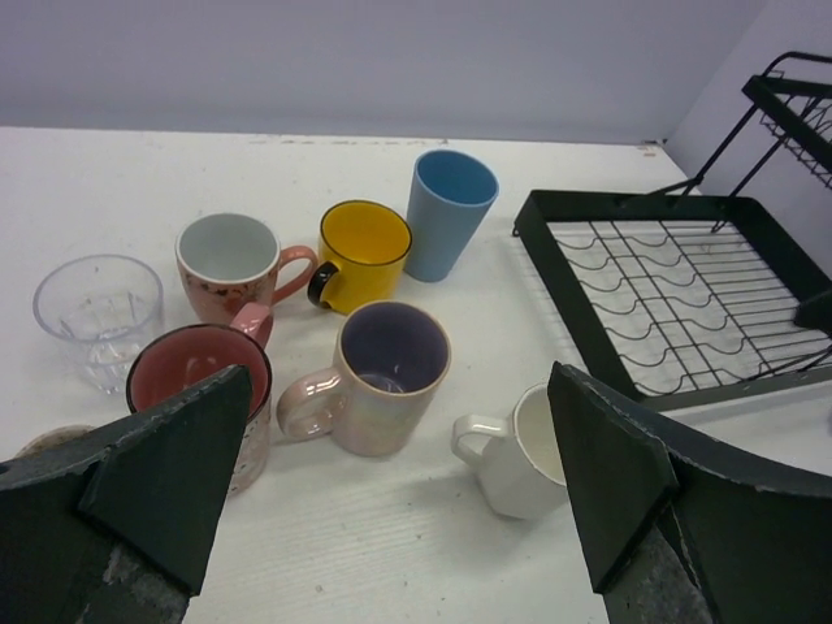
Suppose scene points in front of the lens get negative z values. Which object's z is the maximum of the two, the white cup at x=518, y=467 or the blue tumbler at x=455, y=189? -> The white cup
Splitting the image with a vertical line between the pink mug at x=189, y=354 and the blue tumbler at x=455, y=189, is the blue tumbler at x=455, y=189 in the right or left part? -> Right
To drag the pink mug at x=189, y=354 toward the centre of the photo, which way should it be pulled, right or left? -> Right
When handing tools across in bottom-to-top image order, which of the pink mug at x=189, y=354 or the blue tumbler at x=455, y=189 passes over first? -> The pink mug
